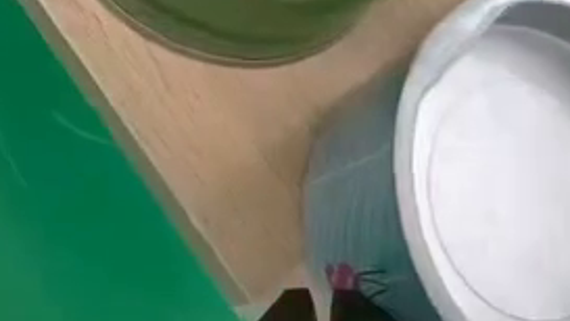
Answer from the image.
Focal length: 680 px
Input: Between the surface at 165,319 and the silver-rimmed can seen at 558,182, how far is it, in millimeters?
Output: 167
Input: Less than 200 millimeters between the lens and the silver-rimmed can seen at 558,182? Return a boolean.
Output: true
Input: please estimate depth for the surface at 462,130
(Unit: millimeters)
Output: 114
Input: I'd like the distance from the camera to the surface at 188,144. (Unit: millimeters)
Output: 118
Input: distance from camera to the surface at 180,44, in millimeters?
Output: 120
